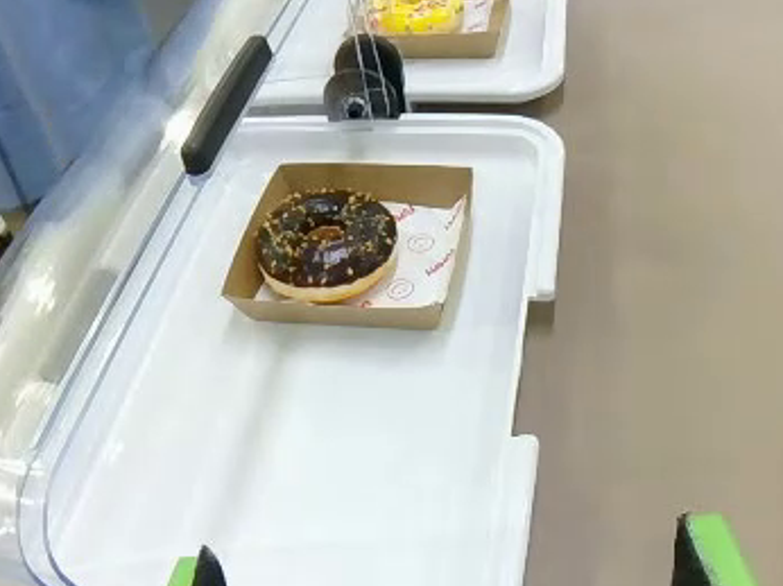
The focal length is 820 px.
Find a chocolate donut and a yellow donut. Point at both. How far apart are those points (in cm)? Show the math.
Chocolate donut: at (329, 240), depth: about 52.5 cm
Yellow donut: at (415, 7), depth: about 71.5 cm
Gap across the image: about 24.1 cm
Depth gap = 71.5 - 52.5 = 19.0 cm
Total distance = sqrt(gap across the image^2 + depth gap^2) = sqrt(24.1^2 + 19.0^2) = 30.7 cm
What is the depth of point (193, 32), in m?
0.421
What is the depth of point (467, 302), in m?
0.507
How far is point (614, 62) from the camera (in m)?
0.677
